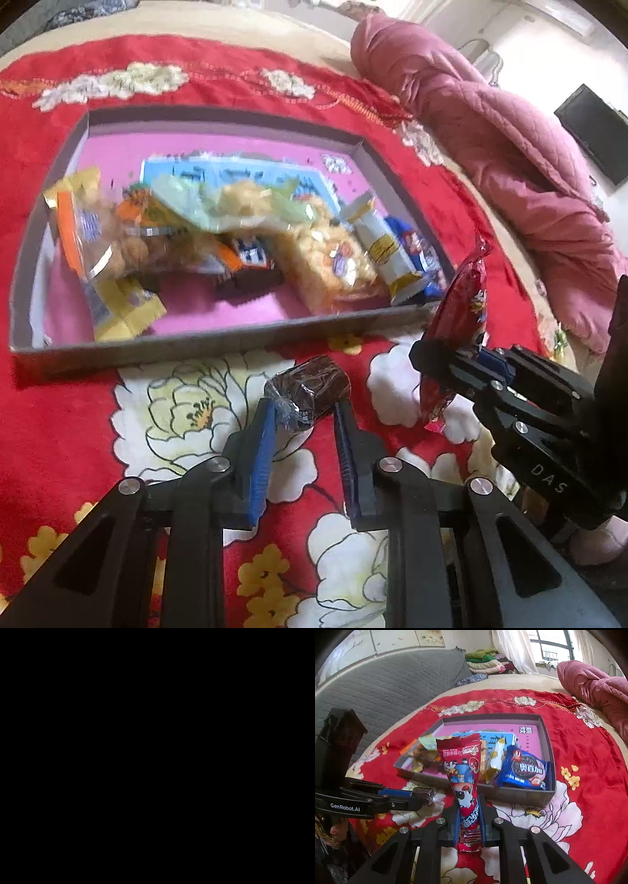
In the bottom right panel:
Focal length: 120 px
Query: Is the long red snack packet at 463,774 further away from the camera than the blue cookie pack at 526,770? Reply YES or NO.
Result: NO
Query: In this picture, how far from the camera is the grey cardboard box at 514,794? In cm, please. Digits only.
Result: 13.4
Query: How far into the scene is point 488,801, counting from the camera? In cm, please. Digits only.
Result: 16.1
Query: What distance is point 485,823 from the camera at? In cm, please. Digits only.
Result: 7.8
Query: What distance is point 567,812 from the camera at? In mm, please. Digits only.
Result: 110
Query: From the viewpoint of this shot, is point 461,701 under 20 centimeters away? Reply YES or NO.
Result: NO
